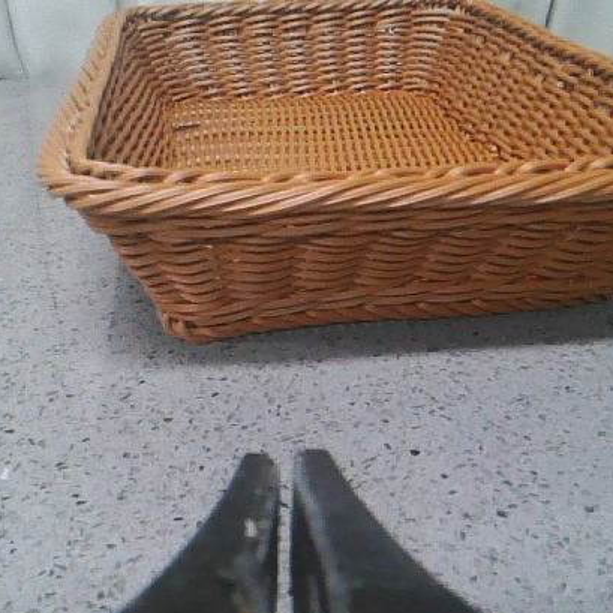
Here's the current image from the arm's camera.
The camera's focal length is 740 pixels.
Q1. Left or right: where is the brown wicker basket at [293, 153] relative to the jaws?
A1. Right, I think.

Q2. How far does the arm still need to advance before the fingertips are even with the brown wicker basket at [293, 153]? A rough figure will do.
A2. The brown wicker basket at [293, 153] is 32 centimetres ahead.

